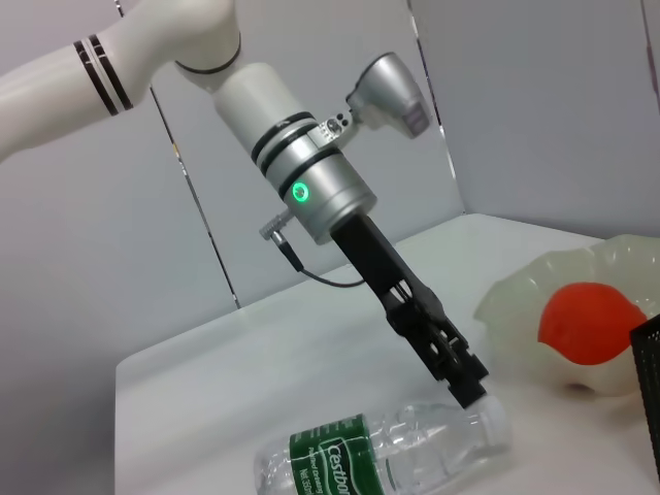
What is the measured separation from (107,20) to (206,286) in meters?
0.386

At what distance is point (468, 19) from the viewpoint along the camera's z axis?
0.850 metres

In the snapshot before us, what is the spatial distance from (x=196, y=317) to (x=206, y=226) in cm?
13.9

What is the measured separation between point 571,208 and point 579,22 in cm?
23.8

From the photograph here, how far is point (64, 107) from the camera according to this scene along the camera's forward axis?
44.1cm

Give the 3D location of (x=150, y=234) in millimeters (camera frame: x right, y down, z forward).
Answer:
(-266, -21, 891)

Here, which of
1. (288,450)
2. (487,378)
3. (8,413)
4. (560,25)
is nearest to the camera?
(288,450)

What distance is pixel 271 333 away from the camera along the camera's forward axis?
2.679 feet

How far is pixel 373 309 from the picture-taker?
78.4cm

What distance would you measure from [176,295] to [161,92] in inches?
11.41

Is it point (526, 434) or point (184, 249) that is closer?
point (526, 434)

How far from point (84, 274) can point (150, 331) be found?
0.124 m

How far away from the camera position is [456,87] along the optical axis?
0.940 metres

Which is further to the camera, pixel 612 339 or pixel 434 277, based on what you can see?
pixel 434 277

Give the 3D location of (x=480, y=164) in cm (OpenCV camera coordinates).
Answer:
(22.1, -13.1, 96.7)

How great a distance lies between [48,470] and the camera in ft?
2.972

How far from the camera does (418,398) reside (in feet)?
1.837

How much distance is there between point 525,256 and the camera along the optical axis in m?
0.794

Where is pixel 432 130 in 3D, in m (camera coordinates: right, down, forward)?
(0.155, -0.193, 1.016)

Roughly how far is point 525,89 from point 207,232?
0.481m

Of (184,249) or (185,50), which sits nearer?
(185,50)

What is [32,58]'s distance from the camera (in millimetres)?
797

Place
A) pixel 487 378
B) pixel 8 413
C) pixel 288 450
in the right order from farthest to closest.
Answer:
pixel 8 413 → pixel 487 378 → pixel 288 450
